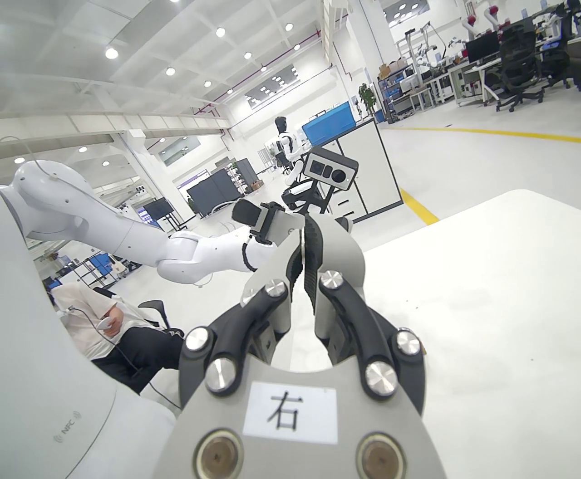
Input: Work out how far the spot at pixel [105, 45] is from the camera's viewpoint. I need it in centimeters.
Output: 321.5 cm.
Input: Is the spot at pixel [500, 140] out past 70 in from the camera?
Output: Yep.
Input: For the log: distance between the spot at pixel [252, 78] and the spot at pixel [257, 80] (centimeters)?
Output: 15.9 cm.
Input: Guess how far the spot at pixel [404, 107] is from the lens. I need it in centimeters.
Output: 587.8 cm.
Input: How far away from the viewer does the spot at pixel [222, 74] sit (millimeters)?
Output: 5883 mm.
